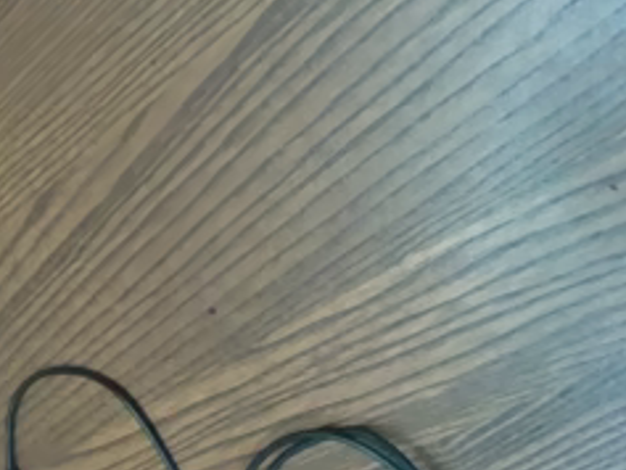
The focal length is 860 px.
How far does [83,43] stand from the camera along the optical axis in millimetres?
399

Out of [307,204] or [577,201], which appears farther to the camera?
[307,204]

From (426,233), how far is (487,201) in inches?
1.09

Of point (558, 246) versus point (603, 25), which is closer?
point (603, 25)

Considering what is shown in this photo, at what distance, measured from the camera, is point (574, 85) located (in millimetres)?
316

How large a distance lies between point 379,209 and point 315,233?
0.101 feet

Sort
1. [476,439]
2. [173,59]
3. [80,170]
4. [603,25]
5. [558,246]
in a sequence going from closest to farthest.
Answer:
1. [603,25]
2. [558,246]
3. [476,439]
4. [173,59]
5. [80,170]

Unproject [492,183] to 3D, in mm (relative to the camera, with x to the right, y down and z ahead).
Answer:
(68, -20, 334)

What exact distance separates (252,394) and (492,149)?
158 mm

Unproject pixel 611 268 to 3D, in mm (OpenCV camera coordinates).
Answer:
(109, 12, 322)

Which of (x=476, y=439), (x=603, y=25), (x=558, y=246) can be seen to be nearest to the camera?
(x=603, y=25)

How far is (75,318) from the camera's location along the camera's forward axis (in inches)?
17.08

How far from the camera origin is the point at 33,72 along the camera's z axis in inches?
16.34

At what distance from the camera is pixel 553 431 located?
343 mm

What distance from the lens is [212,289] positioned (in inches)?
15.57

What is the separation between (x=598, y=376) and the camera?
33.2 cm

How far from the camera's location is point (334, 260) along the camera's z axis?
1.205 feet

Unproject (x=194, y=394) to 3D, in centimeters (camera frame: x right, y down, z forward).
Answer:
(-5.8, 7.7, 41.1)

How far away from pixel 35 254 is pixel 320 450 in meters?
0.18

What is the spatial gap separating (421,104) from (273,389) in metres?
0.15

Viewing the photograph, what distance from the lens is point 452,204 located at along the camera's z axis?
0.34 metres

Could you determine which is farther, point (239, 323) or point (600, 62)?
point (239, 323)
